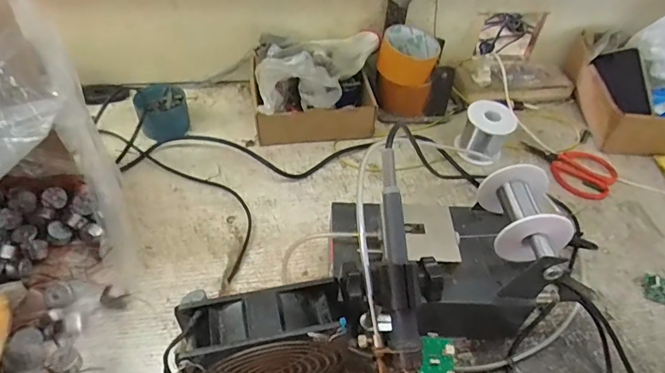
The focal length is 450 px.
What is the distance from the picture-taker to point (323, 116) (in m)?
0.567

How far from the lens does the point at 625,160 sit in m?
0.601

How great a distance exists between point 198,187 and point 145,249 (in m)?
0.101

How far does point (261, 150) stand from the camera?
1.965 feet

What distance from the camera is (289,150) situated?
601mm

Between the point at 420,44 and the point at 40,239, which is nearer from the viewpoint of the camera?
the point at 40,239

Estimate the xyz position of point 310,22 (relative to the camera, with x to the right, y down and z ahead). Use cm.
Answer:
(-3.1, -23.0, 62.5)

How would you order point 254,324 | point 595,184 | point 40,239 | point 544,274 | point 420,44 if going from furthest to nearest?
1. point 420,44
2. point 595,184
3. point 40,239
4. point 544,274
5. point 254,324

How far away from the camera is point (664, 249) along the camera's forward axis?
510 mm

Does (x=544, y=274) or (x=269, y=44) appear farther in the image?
(x=269, y=44)

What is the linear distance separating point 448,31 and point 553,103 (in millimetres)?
205

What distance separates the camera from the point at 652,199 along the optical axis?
565 millimetres

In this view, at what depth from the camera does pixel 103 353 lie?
1.318ft

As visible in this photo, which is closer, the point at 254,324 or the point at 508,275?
the point at 254,324

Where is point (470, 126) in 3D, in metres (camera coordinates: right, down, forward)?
(0.181, -0.079, 0.584)

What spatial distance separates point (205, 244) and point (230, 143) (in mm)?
155

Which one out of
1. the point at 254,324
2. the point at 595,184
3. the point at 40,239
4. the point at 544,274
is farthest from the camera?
the point at 595,184

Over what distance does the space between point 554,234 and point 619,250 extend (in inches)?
7.85

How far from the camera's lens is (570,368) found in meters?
0.416

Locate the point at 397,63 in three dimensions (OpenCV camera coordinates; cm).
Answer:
(8.9, -16.9, 61.1)

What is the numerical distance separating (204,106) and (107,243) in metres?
0.267

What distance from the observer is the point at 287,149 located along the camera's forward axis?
603mm

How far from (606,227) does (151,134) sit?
1.897ft
